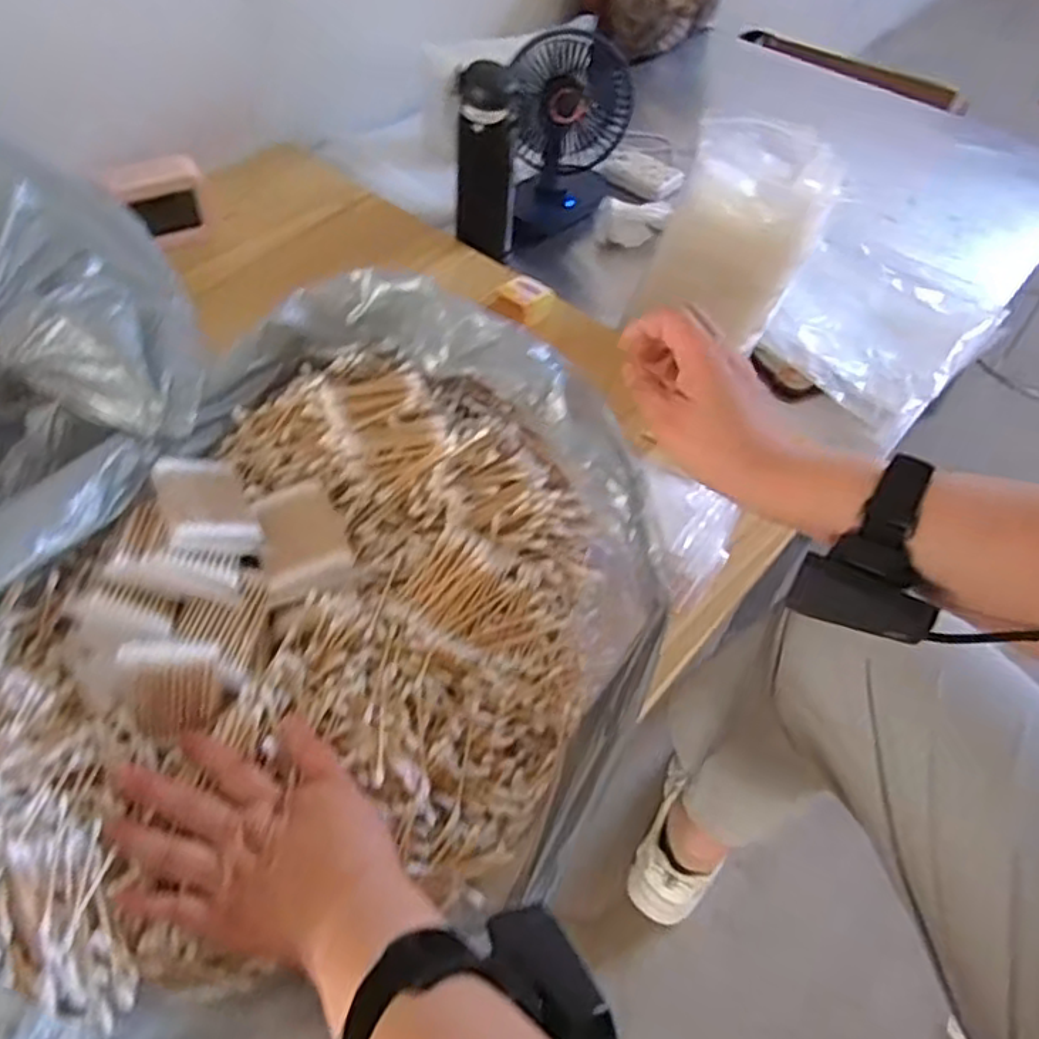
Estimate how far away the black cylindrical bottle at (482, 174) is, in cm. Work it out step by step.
Opposite edges: (488, 60), (485, 256)
Real span ≈ 20.8 cm
Span in the image = √((488 − 485)² + (256 − 60)²) = 196 px
Focal length ≈ 810 px
Depth = focal length × real span / span in the image = 810 × 20.8 / 196 = 86.0 cm
